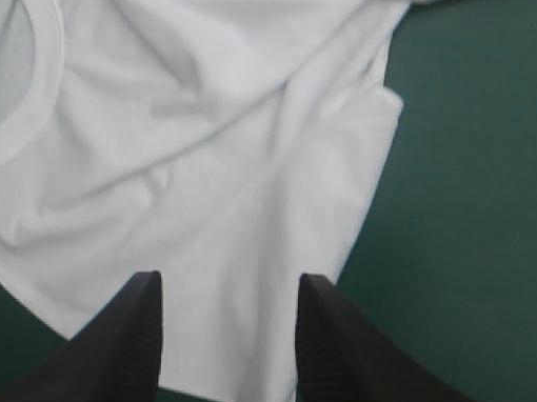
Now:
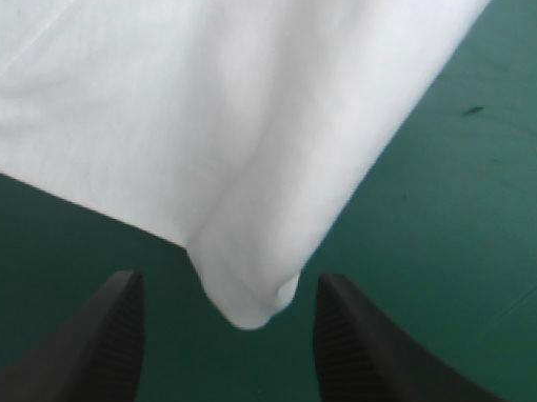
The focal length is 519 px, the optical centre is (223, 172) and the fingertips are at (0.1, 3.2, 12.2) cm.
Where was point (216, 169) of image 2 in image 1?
[241, 358]
